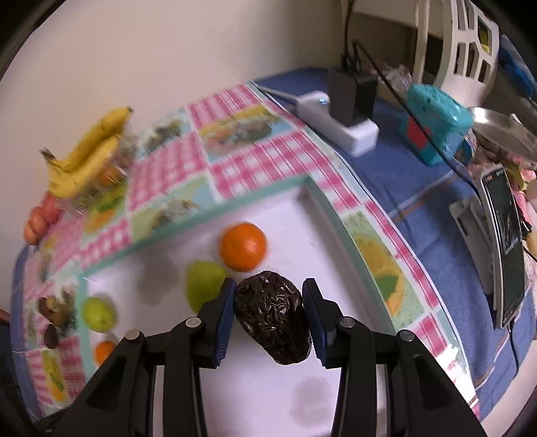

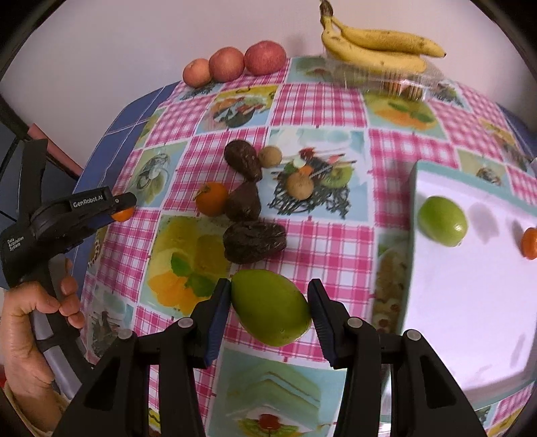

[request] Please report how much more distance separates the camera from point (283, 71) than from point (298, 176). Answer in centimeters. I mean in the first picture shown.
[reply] Around 19.1cm.
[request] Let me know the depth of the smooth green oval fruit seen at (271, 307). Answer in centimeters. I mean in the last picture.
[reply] Around 9.8cm.
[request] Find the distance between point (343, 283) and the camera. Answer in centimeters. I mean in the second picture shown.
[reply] Around 16.4cm.
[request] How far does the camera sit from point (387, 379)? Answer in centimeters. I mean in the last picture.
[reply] Around 10.2cm.
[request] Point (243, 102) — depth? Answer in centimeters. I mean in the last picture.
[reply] Around 27.7cm.
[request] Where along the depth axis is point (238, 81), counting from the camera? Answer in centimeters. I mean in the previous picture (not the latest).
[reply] Around 35.7cm.
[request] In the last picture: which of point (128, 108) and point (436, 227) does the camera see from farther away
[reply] Point (128, 108).
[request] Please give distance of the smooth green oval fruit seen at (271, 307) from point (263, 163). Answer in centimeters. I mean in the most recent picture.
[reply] Around 15.8cm.
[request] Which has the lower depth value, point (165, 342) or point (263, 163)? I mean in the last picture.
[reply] Point (165, 342).
